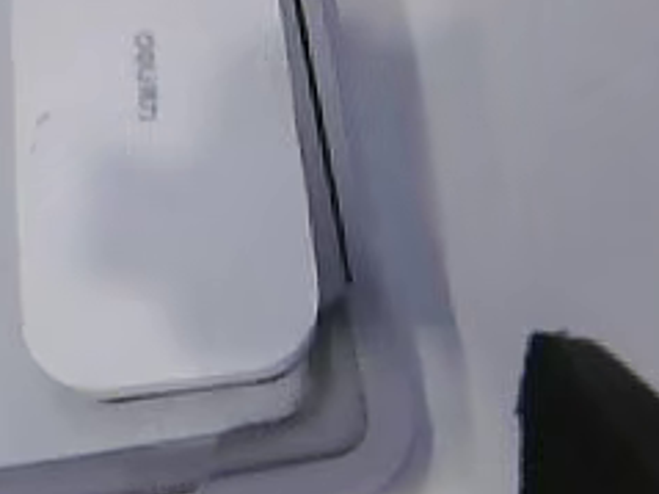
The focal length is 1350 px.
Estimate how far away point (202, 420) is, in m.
0.267
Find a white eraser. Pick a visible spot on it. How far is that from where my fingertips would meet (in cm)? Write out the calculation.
Where the fingertips would meet: at (205, 427), depth ≈ 12.1 cm
White eraser: at (166, 269), depth ≈ 26.1 cm
Forward = object depth − fingertip depth = 26.1 − 12.1 = 14.0 cm
Right of the fingertips ≈ -0.9 cm
Down from the fingertips ≈ -0.1 cm
Straight-line distance = √(forward² + right² + down²) = √(14.0² + (-0.9)² + (-0.1)²) = 14.0 cm
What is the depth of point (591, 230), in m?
0.291
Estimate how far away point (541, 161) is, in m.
0.299
